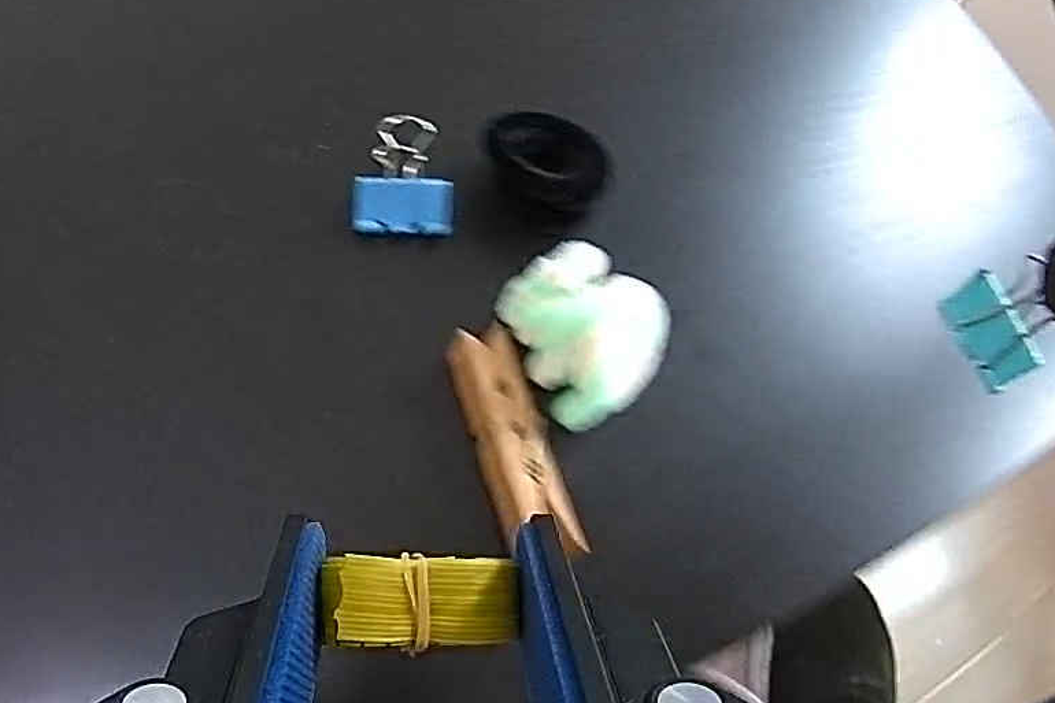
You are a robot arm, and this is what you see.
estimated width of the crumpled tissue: 3.9 cm
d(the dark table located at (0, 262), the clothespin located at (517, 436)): 15.1 cm
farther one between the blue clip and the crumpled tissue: The blue clip
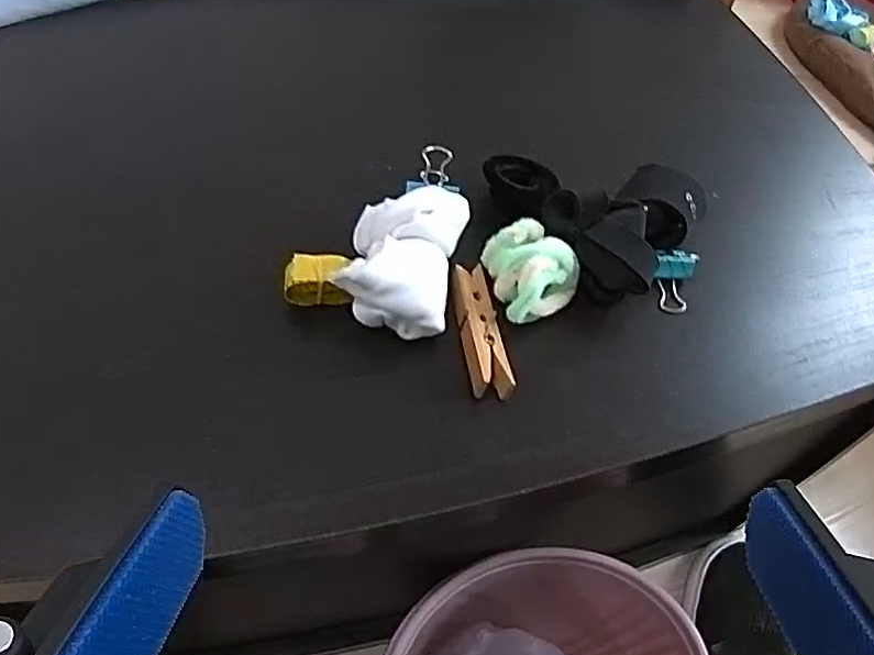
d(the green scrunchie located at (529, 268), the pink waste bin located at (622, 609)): 28.6 cm
